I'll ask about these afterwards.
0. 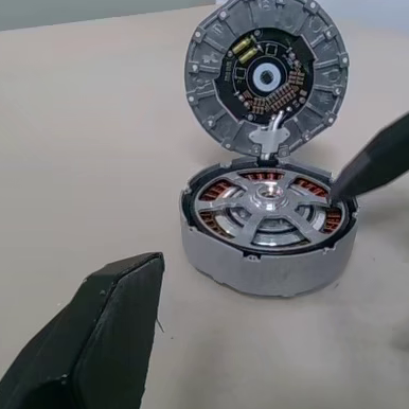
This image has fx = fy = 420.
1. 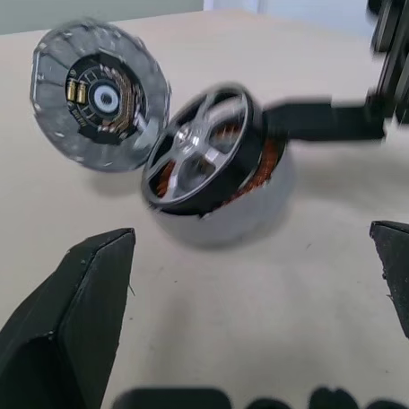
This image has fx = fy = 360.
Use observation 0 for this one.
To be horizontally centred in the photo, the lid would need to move left.
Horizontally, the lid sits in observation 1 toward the left.
